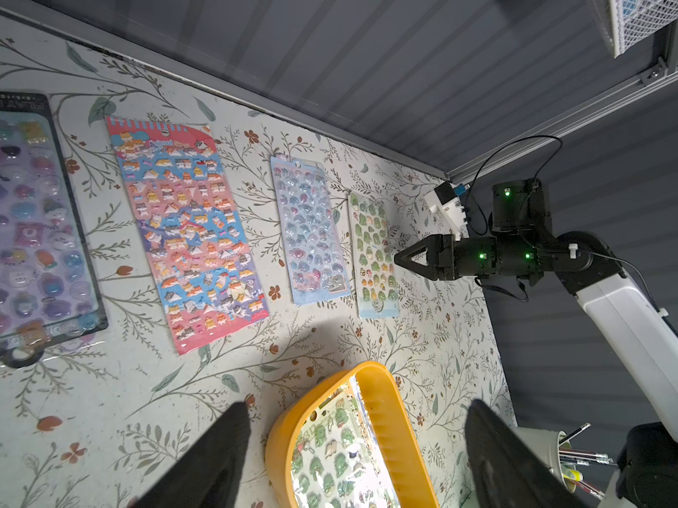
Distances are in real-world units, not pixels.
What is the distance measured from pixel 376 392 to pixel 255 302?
0.601ft

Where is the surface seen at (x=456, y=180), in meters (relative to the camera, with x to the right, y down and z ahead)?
(0.341, -0.200, 0.805)

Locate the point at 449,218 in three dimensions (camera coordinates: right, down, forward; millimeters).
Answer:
(192, -58, 481)

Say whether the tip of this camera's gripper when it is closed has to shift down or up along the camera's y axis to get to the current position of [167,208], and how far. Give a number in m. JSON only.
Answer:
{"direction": "up", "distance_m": 0.092}

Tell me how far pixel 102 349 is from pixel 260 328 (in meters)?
0.132

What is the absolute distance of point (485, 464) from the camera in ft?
0.255

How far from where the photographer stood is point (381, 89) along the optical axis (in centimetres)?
46.0

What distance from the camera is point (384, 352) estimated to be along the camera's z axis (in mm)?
439

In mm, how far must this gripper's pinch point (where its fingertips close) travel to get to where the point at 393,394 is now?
278

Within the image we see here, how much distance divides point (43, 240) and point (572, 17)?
653 mm

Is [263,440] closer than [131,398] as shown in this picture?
No

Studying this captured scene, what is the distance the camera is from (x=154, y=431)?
24.4 centimetres

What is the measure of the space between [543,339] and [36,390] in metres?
0.841

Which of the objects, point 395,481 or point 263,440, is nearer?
point 263,440

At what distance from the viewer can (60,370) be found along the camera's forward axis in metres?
0.220

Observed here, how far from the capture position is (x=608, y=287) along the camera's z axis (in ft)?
1.028

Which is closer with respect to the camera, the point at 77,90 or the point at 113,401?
the point at 113,401

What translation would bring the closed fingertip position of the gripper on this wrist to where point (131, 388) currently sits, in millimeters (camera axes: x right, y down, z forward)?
(-174, 52, 147)

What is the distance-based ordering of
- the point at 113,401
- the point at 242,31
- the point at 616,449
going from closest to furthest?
the point at 113,401
the point at 242,31
the point at 616,449

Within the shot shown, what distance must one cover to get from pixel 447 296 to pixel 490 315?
0.240 m

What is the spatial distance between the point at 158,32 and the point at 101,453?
0.386m

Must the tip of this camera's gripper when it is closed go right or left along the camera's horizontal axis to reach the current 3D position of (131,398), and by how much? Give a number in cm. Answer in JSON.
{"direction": "left", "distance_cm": 17.2}

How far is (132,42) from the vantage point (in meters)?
0.315

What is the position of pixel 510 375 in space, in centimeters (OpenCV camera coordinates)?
(44.7, 29.5, 71.3)

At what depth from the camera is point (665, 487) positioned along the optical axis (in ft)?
0.912

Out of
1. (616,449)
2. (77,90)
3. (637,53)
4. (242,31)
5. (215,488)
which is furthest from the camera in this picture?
(616,449)

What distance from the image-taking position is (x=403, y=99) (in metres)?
0.491
